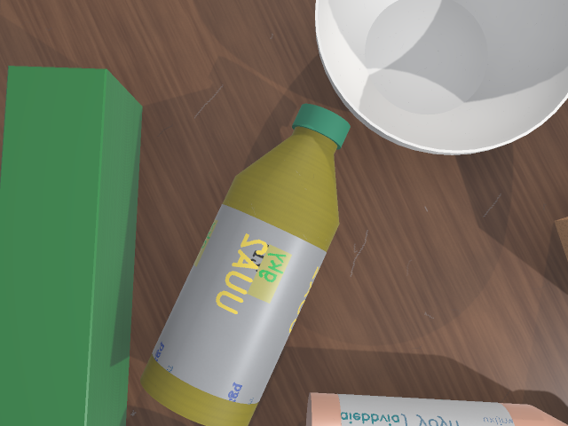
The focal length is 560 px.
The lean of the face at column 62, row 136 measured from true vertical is 90 deg.
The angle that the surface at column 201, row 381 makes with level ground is 1 deg.
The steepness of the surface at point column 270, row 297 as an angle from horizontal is 26 deg.
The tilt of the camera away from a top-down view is 4 deg.
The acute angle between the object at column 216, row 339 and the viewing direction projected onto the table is 22 deg.
